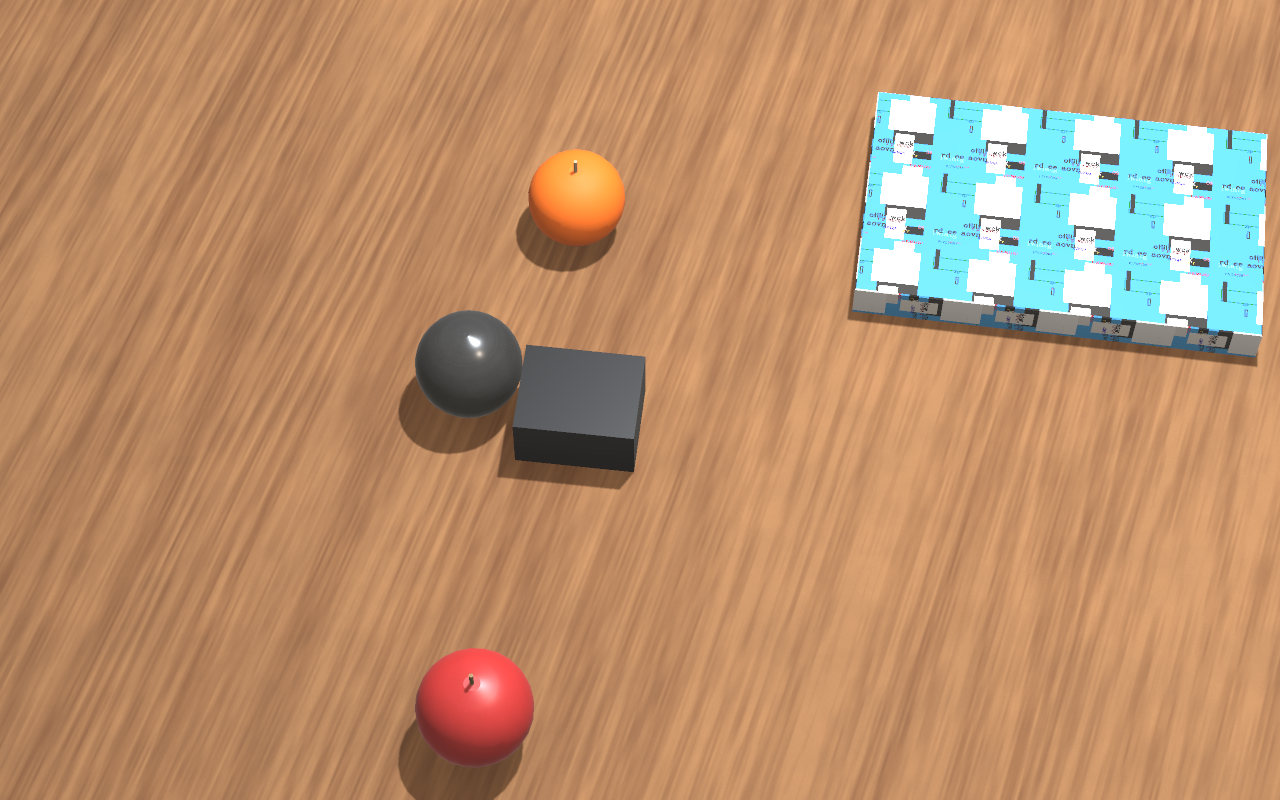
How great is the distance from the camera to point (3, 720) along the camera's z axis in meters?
1.634

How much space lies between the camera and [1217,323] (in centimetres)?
175.0

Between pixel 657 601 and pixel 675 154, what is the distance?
33.6 cm

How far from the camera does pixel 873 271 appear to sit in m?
1.771

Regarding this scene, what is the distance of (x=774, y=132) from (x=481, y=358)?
0.295m

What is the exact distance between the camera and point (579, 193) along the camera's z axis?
1769 mm

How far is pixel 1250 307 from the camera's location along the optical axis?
175.7cm

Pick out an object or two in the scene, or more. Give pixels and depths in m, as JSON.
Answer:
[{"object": "ball", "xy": [468, 364], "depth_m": 1.692}, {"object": "box", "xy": [1064, 224], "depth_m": 1.791}]

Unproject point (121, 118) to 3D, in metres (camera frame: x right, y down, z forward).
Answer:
(-0.348, -0.189, 1.869)

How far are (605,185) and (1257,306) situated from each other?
0.419 meters

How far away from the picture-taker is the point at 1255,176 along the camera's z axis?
5.941ft

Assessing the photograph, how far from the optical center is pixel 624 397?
1705mm

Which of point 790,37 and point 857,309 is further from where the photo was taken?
point 790,37

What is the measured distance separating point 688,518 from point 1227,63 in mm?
513

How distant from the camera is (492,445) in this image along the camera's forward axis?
68.25 inches

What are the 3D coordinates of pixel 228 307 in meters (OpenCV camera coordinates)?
(-0.264, -0.059, 1.788)

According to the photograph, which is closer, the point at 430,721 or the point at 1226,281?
the point at 430,721
